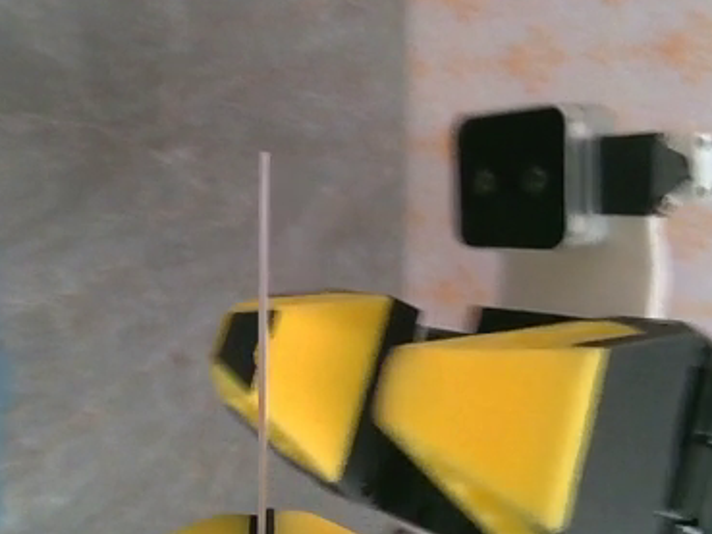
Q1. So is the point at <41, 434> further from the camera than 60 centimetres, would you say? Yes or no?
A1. no

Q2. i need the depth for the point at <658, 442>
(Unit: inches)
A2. about 6 inches

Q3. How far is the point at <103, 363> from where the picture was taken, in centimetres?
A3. about 32 centimetres

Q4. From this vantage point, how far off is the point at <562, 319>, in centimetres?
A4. about 22 centimetres

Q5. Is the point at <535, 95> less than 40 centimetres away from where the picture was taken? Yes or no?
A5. no

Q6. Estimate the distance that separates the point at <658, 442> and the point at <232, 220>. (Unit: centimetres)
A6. about 29 centimetres

